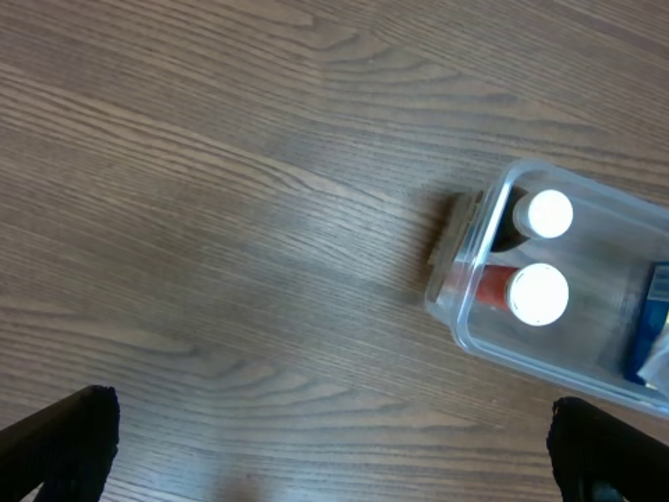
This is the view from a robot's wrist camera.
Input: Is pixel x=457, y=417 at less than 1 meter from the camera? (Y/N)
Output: Y.
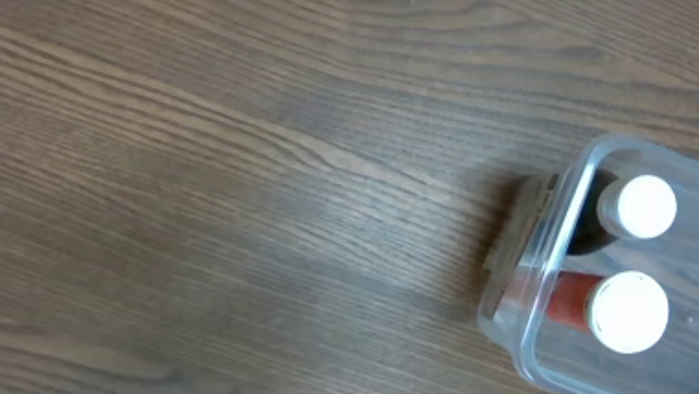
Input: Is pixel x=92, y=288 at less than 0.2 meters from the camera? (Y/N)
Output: N.
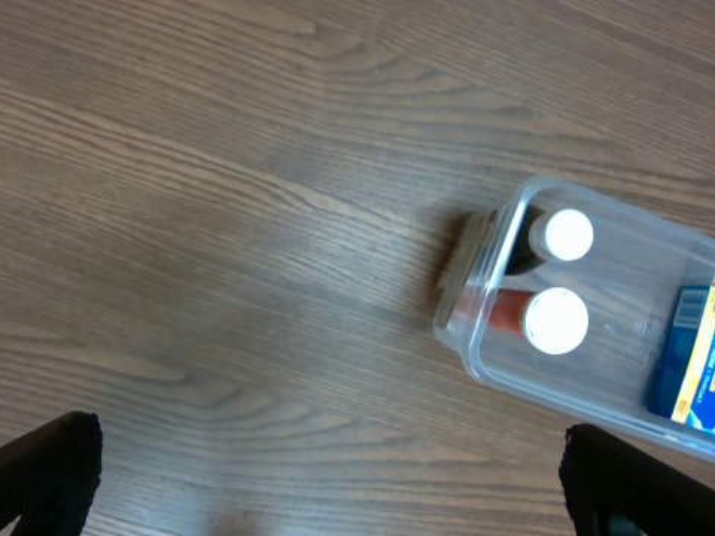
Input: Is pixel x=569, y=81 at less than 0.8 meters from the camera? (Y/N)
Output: Y.
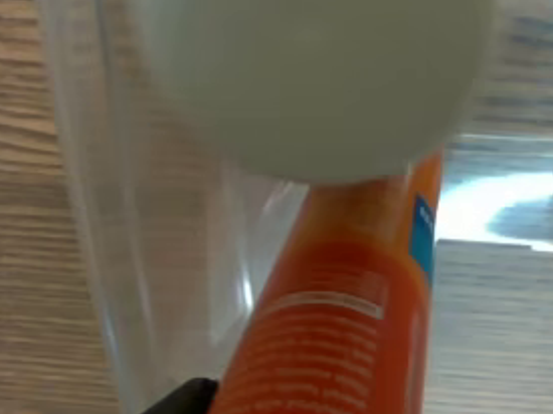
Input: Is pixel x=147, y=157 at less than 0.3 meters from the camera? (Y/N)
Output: Y.
